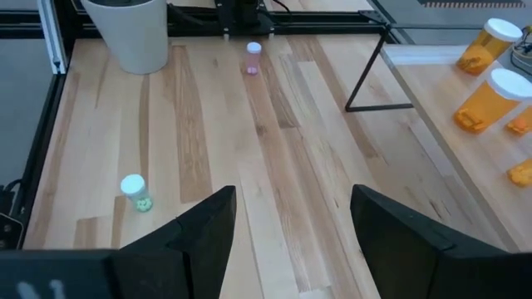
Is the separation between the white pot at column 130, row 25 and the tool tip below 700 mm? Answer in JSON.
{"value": true}
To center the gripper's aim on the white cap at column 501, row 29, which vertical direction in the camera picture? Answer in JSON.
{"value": "up"}
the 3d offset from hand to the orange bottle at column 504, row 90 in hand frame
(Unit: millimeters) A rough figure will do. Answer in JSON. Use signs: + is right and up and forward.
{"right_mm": 235, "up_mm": 18, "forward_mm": 188}
